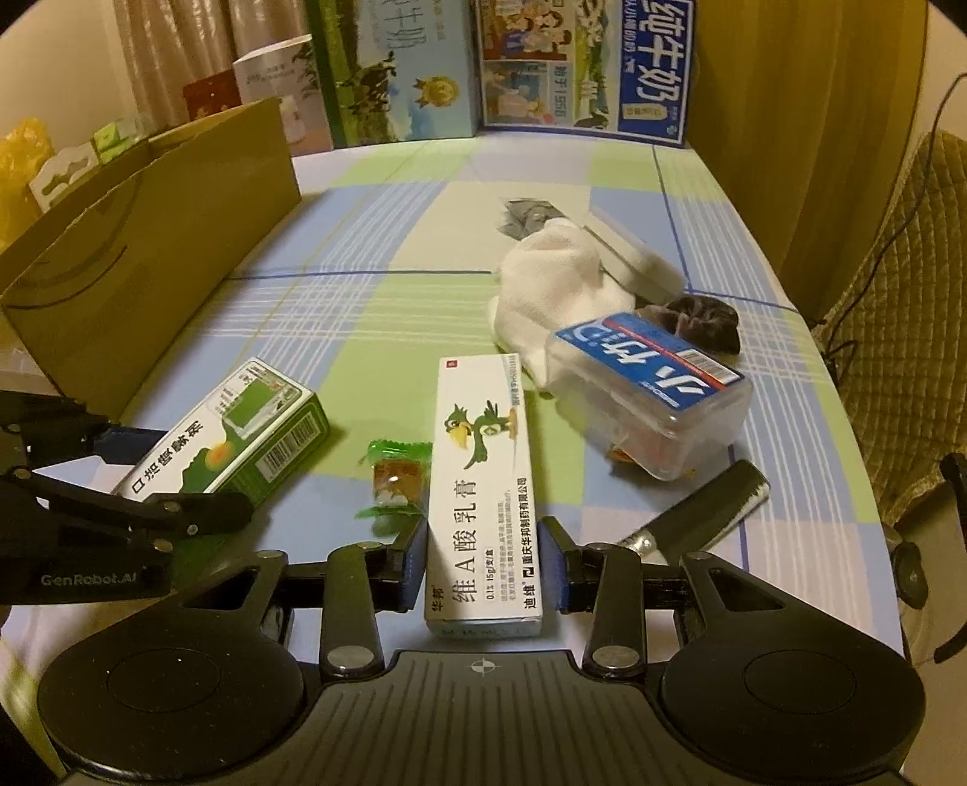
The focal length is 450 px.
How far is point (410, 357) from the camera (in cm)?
26.0
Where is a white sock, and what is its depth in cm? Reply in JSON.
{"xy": [556, 291], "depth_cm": 23.2}
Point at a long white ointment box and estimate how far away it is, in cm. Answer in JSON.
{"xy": [484, 460], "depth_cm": 15.6}
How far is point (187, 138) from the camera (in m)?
0.362
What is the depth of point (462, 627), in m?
0.126
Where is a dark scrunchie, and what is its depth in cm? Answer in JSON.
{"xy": [701, 315], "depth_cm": 21.9}
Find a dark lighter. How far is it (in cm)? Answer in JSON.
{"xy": [701, 514], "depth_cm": 17.2}
